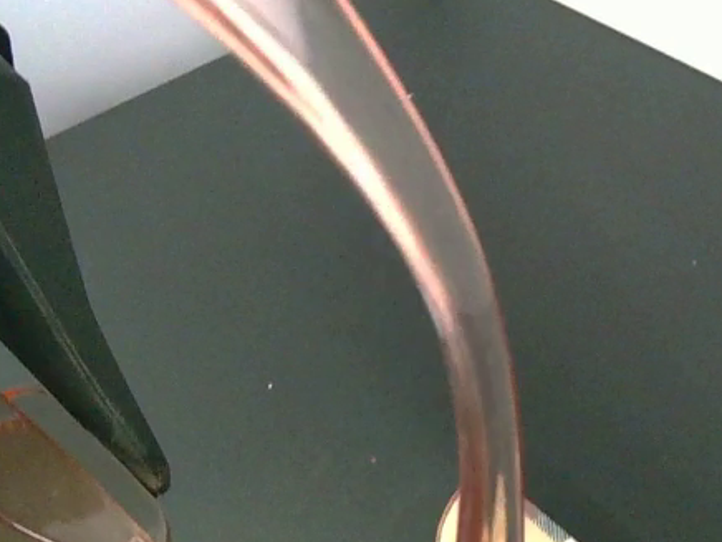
Point (x=239, y=324) is at a depth of 0.474 meters.
Seen from the camera, point (x=626, y=425) lies at a depth of 0.367 meters.
Relative to the camera, point (x=136, y=116) sits at a depth of 0.665 meters.
Behind point (x=628, y=171), at a greater camera distance, sits point (x=164, y=201), by 0.078 meters.
distance from point (x=239, y=324) to point (x=626, y=425) is roughly 0.248 meters
Point (x=504, y=290) lies at roughly 0.446 meters from the camera.
